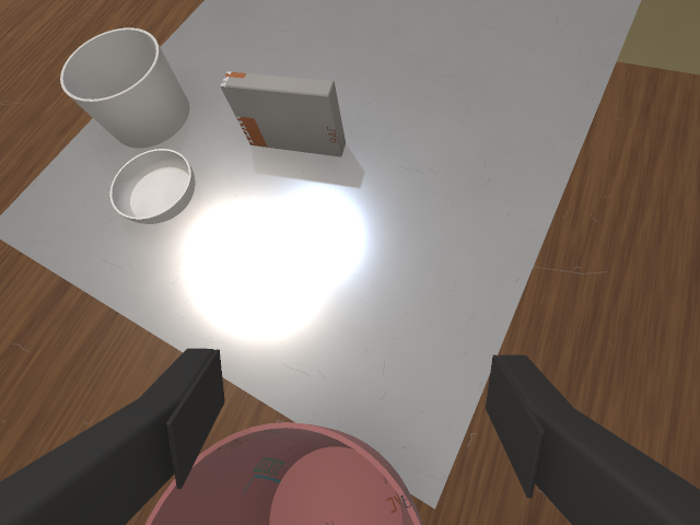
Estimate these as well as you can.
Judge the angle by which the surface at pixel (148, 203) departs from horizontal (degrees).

0°

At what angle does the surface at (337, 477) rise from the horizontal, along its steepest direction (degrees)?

0°

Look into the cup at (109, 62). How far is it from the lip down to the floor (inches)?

2.1 inches

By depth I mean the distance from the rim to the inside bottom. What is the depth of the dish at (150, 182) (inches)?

0.6 inches

